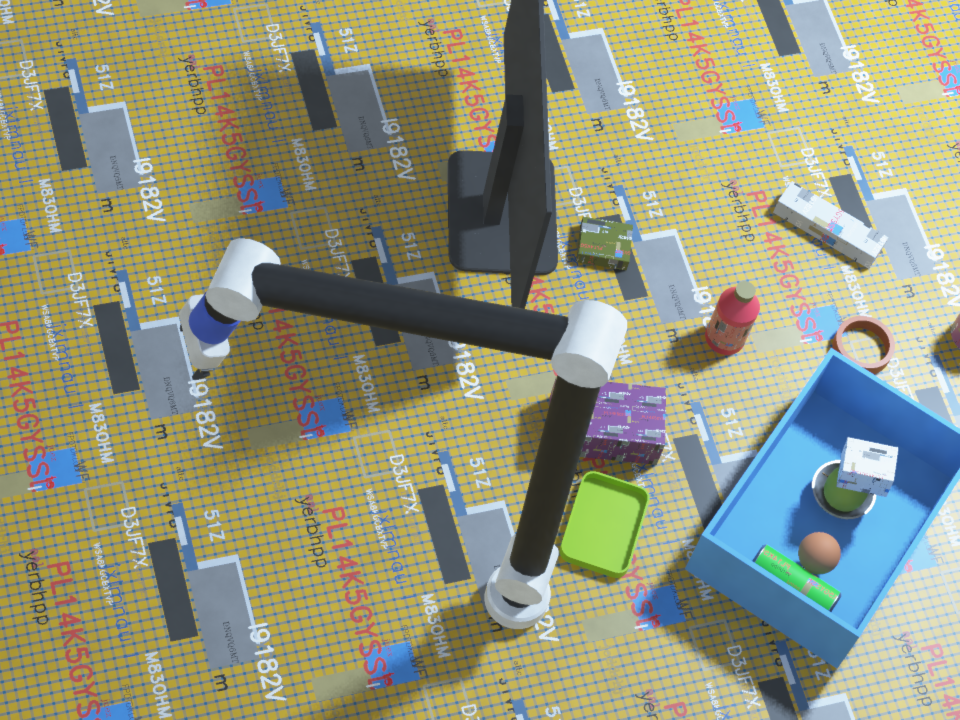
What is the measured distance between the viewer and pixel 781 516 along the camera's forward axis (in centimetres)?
345.5

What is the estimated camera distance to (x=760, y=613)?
336.3cm

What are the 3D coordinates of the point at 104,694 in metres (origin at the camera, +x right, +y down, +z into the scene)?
(-0.514, 0.458, 3.196)

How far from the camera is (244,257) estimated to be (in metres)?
2.845

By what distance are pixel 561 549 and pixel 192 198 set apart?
2.620ft

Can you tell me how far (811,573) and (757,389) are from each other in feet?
1.081

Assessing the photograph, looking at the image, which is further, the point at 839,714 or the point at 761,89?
the point at 761,89

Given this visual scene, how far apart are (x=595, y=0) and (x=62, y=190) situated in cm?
94.8

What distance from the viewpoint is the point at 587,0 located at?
3.880 meters

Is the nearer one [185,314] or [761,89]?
[185,314]

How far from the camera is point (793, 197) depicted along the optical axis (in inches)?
145.50

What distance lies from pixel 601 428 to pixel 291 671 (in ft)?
1.893

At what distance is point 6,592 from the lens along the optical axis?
10.663 feet

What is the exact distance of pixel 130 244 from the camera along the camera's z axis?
354.5 cm

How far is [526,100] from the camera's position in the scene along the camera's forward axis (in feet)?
11.136

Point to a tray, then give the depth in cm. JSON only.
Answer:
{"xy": [604, 524], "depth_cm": 341.3}

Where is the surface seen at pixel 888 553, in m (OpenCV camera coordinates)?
(0.603, 0.286, 3.448)

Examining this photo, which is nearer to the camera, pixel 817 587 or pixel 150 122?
pixel 817 587
